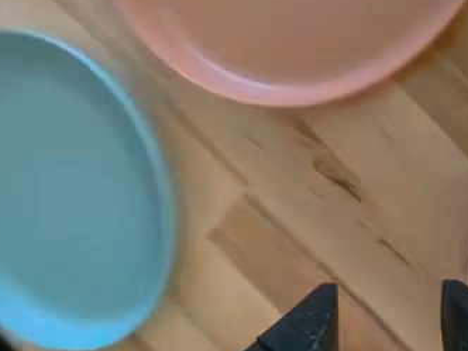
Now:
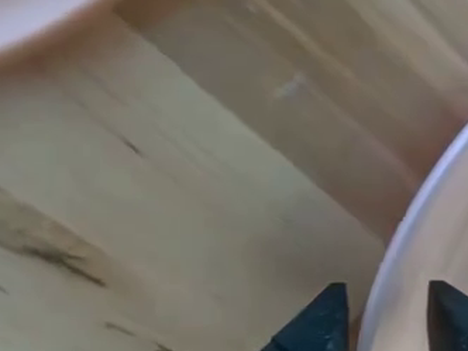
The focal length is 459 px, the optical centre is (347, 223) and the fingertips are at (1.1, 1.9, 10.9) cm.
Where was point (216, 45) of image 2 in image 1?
[432, 91]
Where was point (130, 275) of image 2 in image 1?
[372, 199]
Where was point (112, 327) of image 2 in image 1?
[361, 224]
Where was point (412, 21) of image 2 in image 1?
out of view
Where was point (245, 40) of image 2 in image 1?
[446, 89]
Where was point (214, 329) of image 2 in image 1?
[408, 232]
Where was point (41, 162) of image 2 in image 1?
[348, 139]
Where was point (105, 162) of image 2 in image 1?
[374, 142]
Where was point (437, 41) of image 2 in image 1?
out of view
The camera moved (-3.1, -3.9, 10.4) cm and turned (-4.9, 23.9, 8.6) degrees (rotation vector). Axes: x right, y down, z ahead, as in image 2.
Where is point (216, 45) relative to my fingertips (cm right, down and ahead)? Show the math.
Same point in image 1: (432, 91)
Lens distortion: small
Without the rotation = (432, 91) rotated by (4.9, -23.9, -8.6) degrees = (213, 47)
Shift in x = 213 - 216 = -3 px, too small to triangulate
Depth ≈ 9.8 cm
Right of the camera = (x - centre x) × depth / focal length = (216 - 347) × 9.8 / 459 = -2.8 cm
Down from the camera = (y - centre y) × depth / focal length = (45 - 223) × 9.8 / 459 = -3.8 cm
Offset = (right, down, depth) - fingertips = (-2.8, -3.8, 9.8) - (1.1, 1.9, 10.9) = (-3.9, -5.7, -1.1) cm
Between the fingers? no
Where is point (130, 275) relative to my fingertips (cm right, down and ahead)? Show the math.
Same point in image 1: (372, 199)
Lens distortion: small
Without the rotation = (372, 199) rotated by (4.9, -23.9, -8.6) degrees = (165, 167)
Shift in y = 167 - 275 = -108 px
Pixels from centre = 167 - 223 = -56 px
Depth = (focal length × move down - pixels from centre × move ahead) / shift = (459 × (-3.9) - (-56) × 10.4) / (-108) = (-1790.1 - (-582.4)) / (-108) = -1207.7 / (-108) = 11.2 cm
Right of the camera = (x - centre x) × depth / focal length = (130 - 347) × 11.2 / 459 = -5.3 cm
Down from the camera = (y - centre y) × depth / focal length = (275 - 223) × 11.2 / 459 = 1.3 cm
Offset = (right, down, depth) - fingertips = (-5.3, 1.3, 11.2) - (1.1, 1.9, 10.9) = (-6.4, -0.6, 0.3) cm
Between the fingers? no
